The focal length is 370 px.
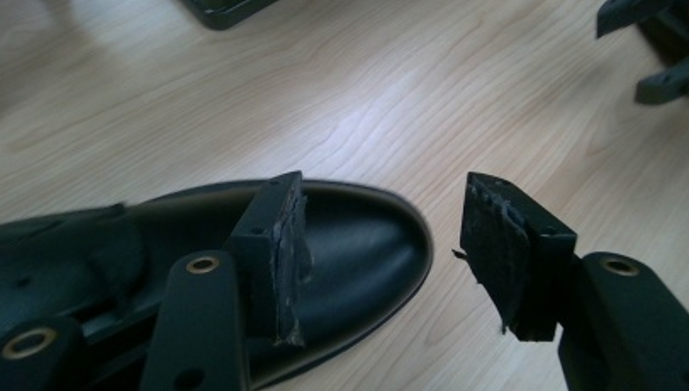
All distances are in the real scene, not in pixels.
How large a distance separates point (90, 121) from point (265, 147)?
9.6 centimetres

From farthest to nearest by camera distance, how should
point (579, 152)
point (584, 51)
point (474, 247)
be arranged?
point (584, 51) → point (579, 152) → point (474, 247)

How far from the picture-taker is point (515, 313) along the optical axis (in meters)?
0.080

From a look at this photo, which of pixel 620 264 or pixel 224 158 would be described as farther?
pixel 224 158

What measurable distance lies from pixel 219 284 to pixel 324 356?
5.03 inches

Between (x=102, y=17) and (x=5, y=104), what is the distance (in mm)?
74

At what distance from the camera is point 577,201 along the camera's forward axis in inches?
9.95

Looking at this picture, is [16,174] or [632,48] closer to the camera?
[16,174]

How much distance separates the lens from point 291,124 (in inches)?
8.96

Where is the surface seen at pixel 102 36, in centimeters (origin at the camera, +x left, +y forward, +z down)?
(14.5, 22.1, -9.6)

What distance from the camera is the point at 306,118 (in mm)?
231

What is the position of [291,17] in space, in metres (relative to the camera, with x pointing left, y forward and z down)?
(0.037, 0.253, -0.122)

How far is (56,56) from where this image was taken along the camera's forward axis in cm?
21.2

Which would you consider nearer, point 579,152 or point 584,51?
point 579,152

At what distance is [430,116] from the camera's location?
250 mm

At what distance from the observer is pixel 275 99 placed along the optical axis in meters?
0.231

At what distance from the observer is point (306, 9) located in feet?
0.846

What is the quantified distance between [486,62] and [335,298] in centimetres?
21.7

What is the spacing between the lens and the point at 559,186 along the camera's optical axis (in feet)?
0.832

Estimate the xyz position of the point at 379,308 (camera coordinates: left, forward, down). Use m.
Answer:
(-0.016, 0.169, 0.052)

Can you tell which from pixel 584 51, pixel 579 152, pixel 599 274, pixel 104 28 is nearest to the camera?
pixel 599 274

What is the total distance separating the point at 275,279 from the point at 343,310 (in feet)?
0.294

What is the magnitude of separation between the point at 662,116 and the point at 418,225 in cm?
26.2
